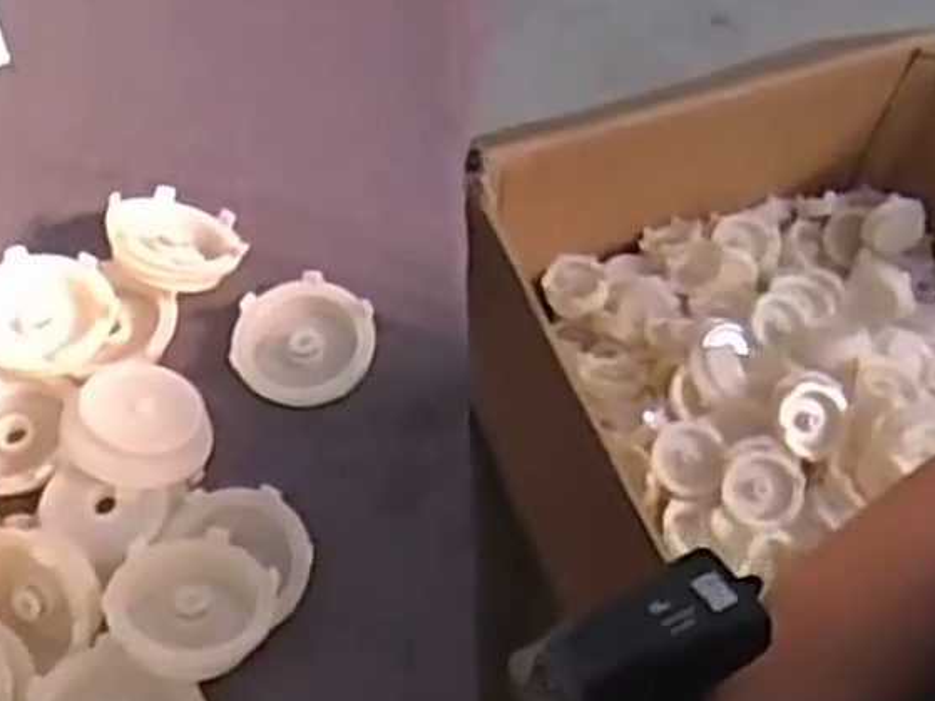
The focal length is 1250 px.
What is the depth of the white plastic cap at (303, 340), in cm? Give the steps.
Edges: (230, 341), (376, 341)
Real size ≈ 5.8 cm
Apparent size = 376 − 230 = 146 px
Distance = focal length × real size ÷ apparent size = 1250 × 5.8 ÷ 146 = 49.7 cm
